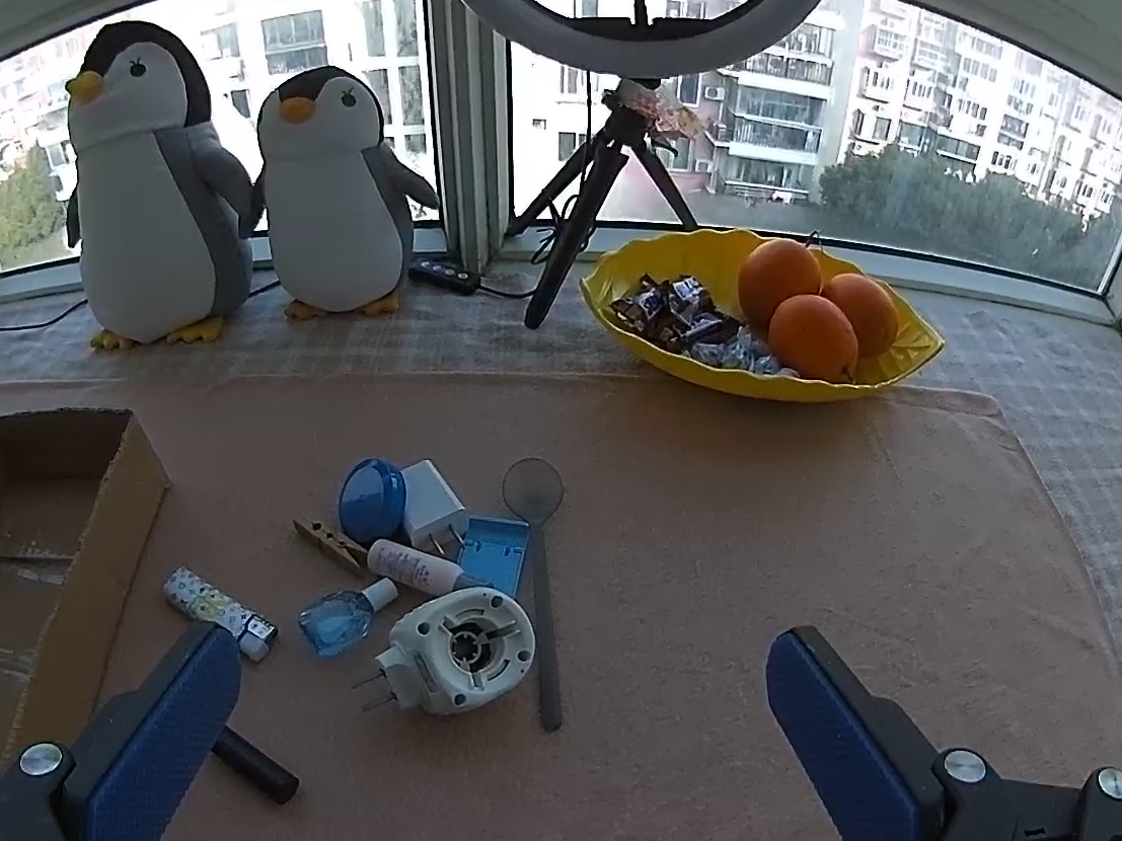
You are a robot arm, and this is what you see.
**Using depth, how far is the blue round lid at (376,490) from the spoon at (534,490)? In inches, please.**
approximately 3.7 in

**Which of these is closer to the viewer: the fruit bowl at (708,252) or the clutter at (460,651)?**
the clutter

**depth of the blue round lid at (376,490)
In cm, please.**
approximately 34.8 cm

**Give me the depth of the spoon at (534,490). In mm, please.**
approximately 376 mm

